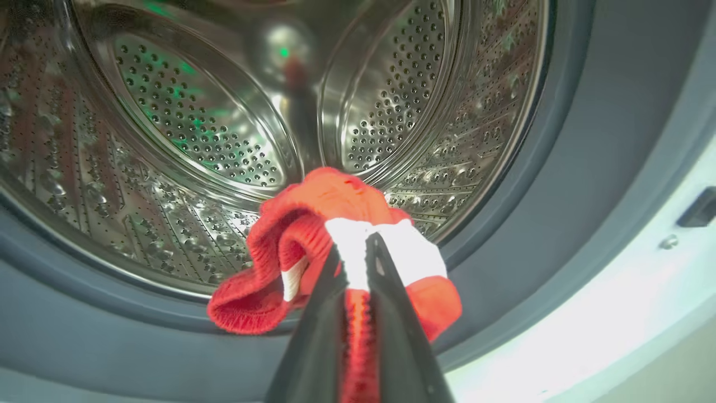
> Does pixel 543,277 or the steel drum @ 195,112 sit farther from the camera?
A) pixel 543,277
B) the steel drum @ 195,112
B
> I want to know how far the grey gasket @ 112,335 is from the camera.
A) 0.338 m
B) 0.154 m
B
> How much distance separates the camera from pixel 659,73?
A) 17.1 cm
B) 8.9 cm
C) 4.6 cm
B
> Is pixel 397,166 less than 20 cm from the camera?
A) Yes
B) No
B
